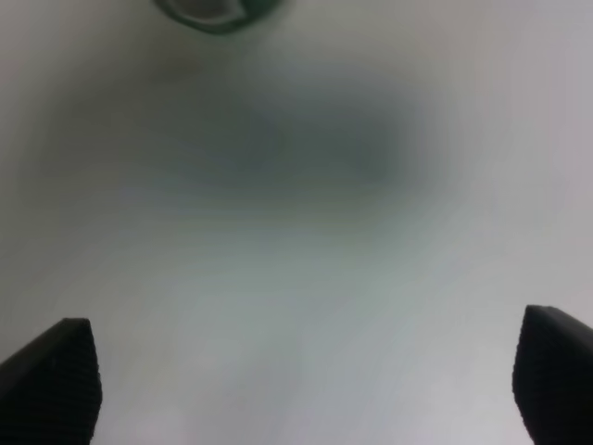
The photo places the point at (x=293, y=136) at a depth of 0.21m.
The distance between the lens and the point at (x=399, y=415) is 0.20m.
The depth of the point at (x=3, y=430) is 0.08m.
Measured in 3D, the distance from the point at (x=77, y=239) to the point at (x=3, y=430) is 0.15m.
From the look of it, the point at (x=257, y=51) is 0.21m from the camera.
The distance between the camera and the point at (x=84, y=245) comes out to 0.22m.
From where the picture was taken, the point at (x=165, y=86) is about 0.22m away.
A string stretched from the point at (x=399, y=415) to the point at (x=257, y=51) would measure 0.14m.
